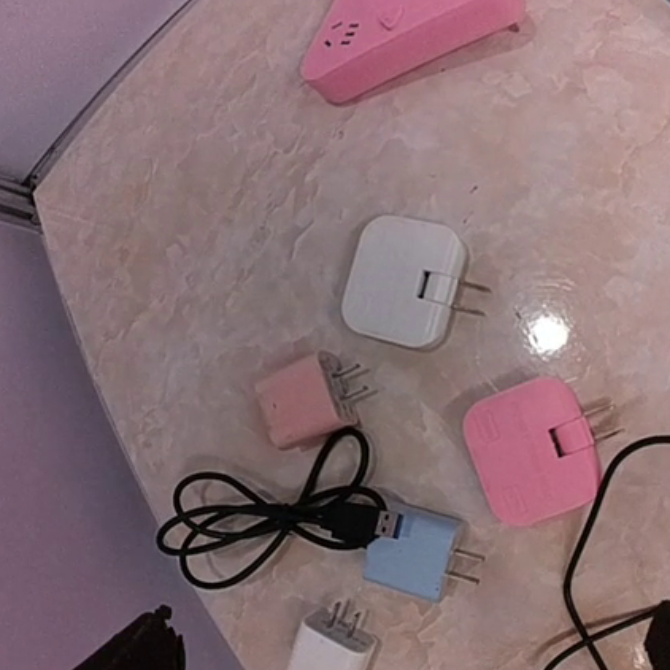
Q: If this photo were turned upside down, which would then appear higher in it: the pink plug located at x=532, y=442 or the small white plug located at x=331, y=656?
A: The small white plug.
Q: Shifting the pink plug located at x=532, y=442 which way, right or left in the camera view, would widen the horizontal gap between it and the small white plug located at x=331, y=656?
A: Right.
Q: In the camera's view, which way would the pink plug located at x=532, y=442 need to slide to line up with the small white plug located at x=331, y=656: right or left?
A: Left.
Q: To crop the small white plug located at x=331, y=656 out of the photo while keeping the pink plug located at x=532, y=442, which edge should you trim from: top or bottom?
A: Bottom.
